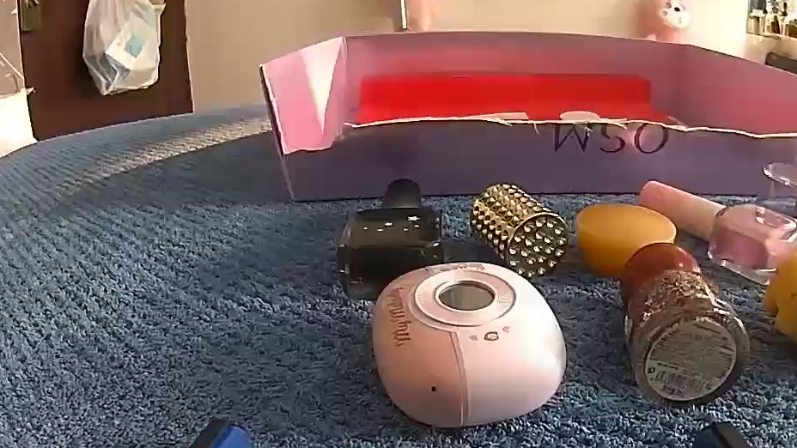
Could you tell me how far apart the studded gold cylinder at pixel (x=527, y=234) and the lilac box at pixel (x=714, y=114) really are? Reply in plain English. A straight line from the studded gold cylinder at pixel (x=527, y=234) to the lilac box at pixel (x=714, y=114) would be 31.1 centimeters long.
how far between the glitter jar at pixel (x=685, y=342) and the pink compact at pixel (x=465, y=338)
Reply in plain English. The distance of the glitter jar at pixel (x=685, y=342) from the pink compact at pixel (x=465, y=338) is about 5.4 centimeters.
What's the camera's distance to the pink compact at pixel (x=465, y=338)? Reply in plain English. The distance between the lens and the pink compact at pixel (x=465, y=338) is 11.6 centimeters.
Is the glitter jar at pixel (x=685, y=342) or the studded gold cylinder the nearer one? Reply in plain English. In this photo, of the glitter jar at pixel (x=685, y=342) and the studded gold cylinder, the one closer to the camera is the glitter jar.
